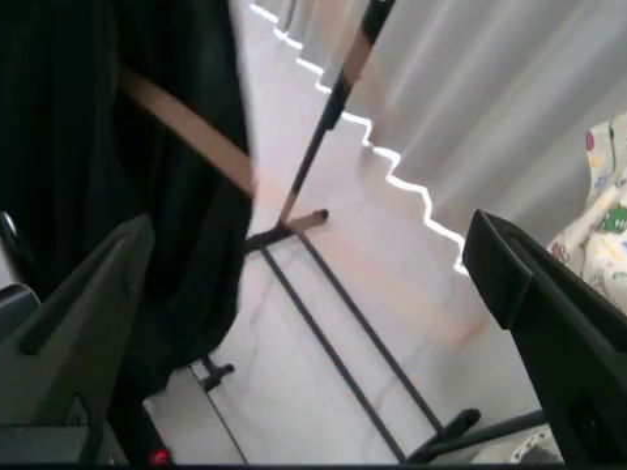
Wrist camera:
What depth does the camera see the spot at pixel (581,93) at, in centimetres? That's 108.3 centimetres.
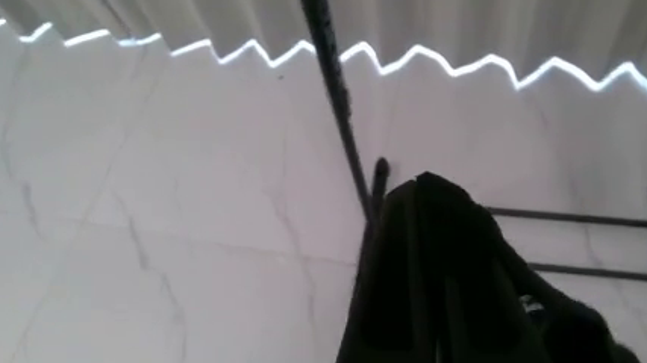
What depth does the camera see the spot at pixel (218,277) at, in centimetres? That's 125.3 centimetres.
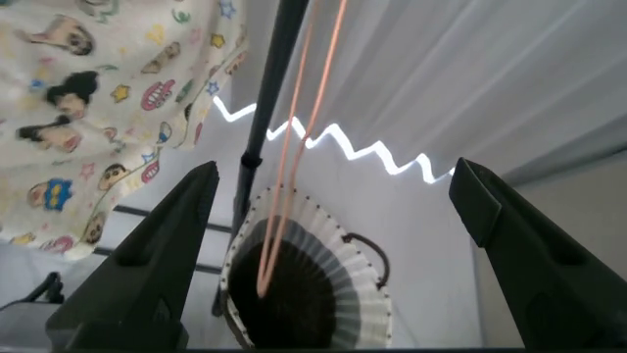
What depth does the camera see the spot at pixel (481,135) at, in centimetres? That's 114.9 centimetres.
